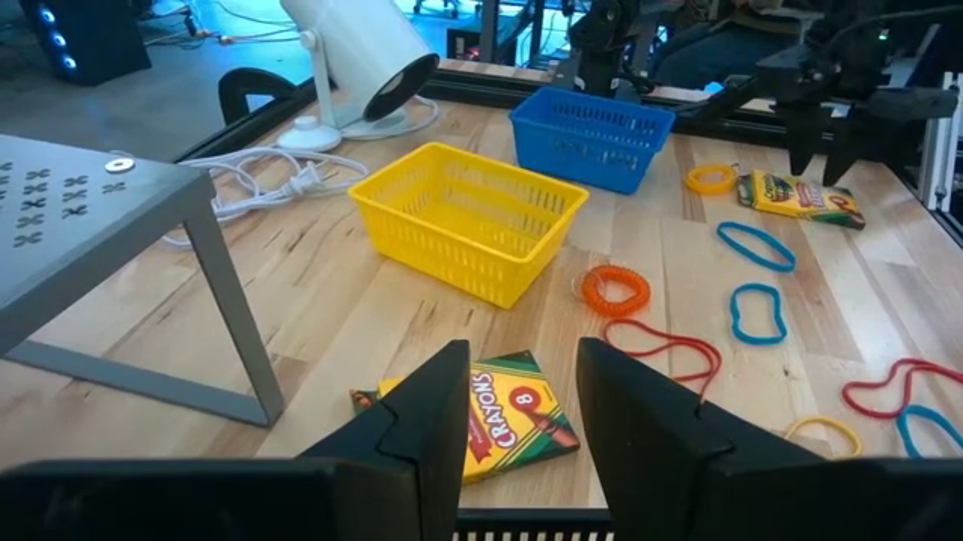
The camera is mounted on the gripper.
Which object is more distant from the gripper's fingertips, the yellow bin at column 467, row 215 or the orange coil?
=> The yellow bin.
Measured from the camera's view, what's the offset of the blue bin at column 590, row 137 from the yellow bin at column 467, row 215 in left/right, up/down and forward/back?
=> Right by 4.6 inches, up by 3.1 inches and forward by 1.0 inches.
